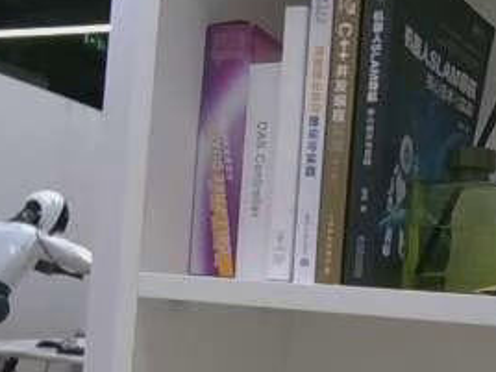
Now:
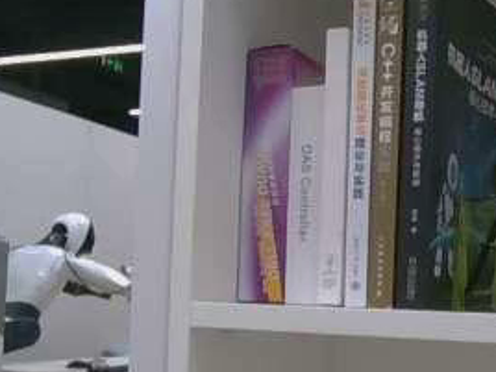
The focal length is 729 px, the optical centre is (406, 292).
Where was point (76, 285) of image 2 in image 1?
[48, 264]
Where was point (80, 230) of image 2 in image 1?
[54, 208]
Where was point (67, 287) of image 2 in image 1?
[38, 266]
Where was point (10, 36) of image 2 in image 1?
out of view
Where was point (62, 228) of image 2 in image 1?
[35, 205]
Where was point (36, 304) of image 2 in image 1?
[6, 281]
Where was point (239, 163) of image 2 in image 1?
[195, 137]
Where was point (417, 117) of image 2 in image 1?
[371, 97]
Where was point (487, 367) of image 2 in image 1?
[439, 349]
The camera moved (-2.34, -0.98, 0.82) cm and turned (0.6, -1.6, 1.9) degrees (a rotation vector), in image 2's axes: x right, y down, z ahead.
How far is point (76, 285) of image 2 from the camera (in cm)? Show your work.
Match in image 1: (48, 264)
Lens distortion: small
Corrected for the turn = (48, 264) rotated by (-0.6, 1.6, -1.9) degrees = (72, 283)
Disparity in x = 72 - 76 = -4 px, too small to triangulate
Estimated depth ≈ 291.6 cm
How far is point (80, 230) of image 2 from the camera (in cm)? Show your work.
Match in image 1: (54, 208)
Lens distortion: small
Corrected for the turn = (54, 208) rotated by (-0.6, 1.6, -1.9) degrees = (77, 228)
Disparity in x = 77 - 80 = -3 px, too small to triangulate
Estimated depth ≈ 300.5 cm
